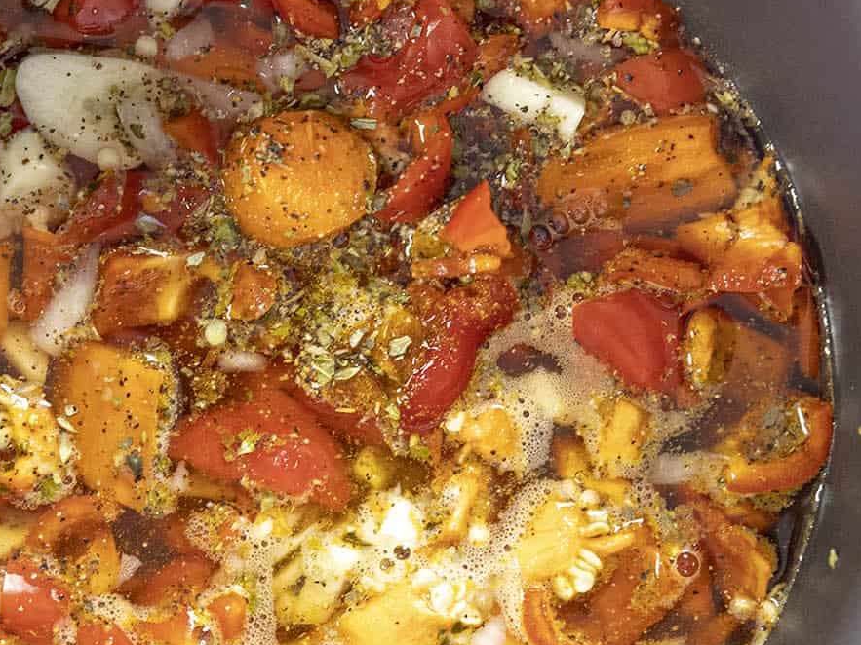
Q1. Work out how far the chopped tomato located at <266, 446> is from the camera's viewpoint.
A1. 13.6 in

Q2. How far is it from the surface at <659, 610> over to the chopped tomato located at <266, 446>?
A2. 3.2 in

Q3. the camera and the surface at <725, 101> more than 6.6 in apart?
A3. yes

